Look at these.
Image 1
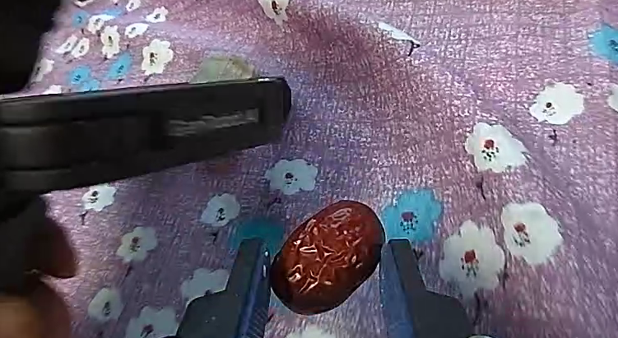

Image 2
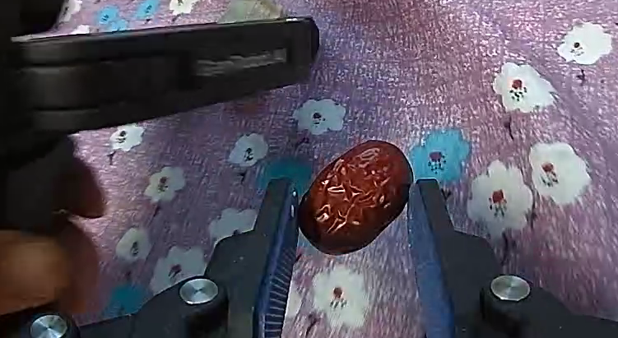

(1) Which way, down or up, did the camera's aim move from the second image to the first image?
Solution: up
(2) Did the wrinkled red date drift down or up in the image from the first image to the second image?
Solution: up
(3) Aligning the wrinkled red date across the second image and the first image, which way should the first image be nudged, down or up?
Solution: up
